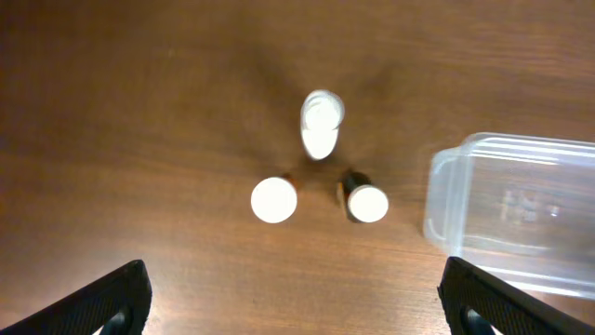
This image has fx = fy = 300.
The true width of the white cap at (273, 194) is 0.035 m.
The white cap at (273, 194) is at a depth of 0.234 m.
